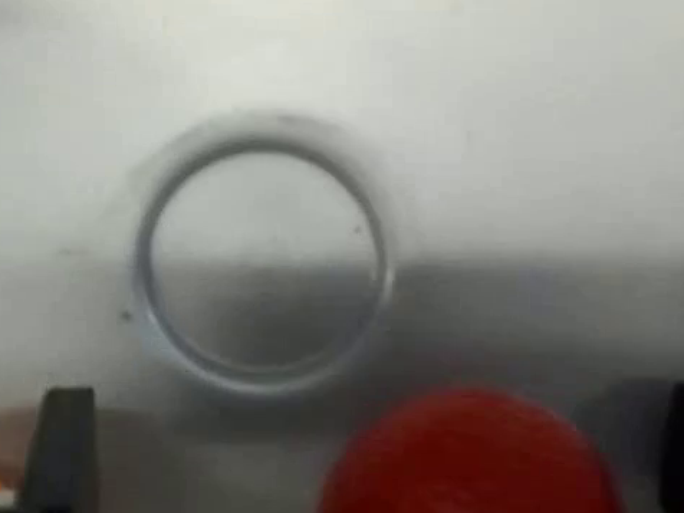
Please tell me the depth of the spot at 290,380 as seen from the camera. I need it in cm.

17.9 centimetres.

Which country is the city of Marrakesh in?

Morocco

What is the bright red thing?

A smooth, rounded red object

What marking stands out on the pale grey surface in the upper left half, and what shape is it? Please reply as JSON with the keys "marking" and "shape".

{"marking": "ring", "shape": "circle"}

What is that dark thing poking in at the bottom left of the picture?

It looks like one of the gripper's black fingers.

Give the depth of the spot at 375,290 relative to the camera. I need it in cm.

17.6 centimetres.

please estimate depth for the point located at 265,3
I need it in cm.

16.8 centimetres.

